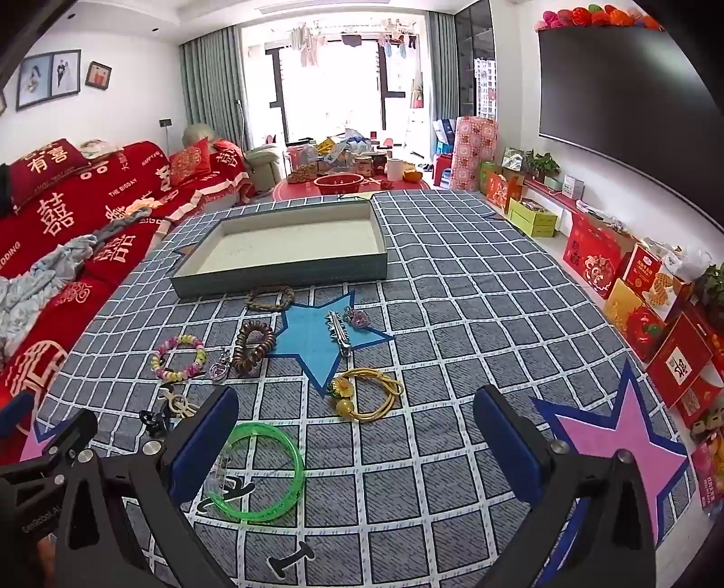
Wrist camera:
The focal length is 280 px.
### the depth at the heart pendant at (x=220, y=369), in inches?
9.3 in

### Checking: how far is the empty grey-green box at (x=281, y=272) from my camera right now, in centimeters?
31.8 cm

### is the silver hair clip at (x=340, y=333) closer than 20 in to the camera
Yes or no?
Yes

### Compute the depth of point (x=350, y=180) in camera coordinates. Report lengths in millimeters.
1003 mm

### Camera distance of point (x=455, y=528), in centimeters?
12.4 cm

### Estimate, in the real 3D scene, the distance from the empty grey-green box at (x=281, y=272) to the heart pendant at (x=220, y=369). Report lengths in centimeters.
13.6 cm

